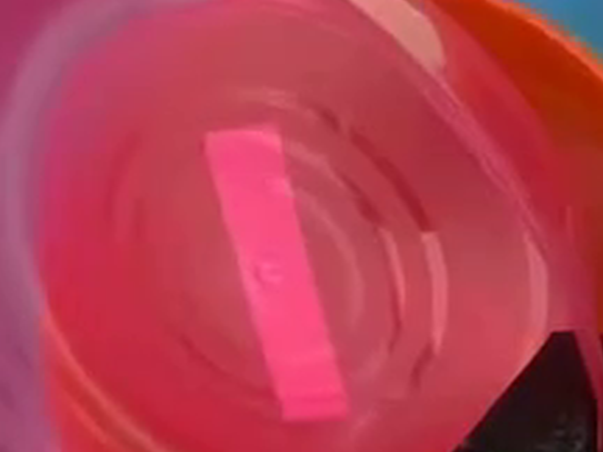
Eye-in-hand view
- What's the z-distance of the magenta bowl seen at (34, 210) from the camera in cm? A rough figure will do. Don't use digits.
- Fifteen centimetres
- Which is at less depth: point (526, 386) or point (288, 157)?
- Point (526, 386)
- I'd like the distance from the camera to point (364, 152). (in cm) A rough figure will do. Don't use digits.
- Thirteen centimetres
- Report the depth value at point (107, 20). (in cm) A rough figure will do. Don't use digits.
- Fourteen centimetres
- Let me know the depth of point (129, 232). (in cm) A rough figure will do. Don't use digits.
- Fifteen centimetres
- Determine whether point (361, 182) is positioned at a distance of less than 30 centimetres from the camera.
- Yes
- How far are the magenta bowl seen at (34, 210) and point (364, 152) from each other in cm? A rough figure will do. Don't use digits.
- Five centimetres
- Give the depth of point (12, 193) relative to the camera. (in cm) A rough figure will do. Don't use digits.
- Fifteen centimetres
